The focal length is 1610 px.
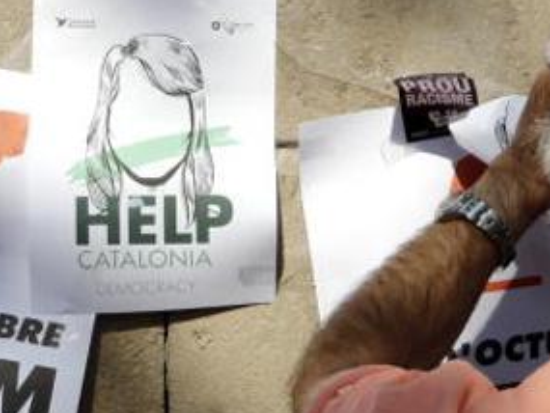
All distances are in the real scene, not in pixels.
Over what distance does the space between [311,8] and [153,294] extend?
0.42 m

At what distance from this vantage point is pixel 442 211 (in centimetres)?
172

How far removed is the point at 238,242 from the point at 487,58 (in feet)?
1.33

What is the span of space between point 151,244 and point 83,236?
0.09 m

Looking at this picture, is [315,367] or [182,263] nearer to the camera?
[315,367]

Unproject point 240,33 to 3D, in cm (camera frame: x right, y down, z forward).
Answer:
(-5, -22, 210)

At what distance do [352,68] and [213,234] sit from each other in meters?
0.28

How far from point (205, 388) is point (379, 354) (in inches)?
24.1

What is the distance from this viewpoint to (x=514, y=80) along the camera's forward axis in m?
2.12

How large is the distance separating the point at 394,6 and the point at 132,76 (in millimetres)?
354

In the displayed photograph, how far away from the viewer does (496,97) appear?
2120 millimetres

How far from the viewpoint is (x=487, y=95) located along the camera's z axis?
6.97ft

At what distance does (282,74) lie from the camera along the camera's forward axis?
2109 millimetres

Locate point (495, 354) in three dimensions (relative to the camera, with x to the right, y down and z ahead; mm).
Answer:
(281, 189, 2072)

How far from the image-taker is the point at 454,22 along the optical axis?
2124 mm

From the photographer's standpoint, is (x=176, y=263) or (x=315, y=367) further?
(x=176, y=263)

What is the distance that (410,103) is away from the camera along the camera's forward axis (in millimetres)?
2065

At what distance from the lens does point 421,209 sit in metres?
2.07

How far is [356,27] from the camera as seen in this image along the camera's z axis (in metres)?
2.11

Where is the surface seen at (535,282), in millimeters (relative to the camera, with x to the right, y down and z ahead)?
(331, 97, 2066)
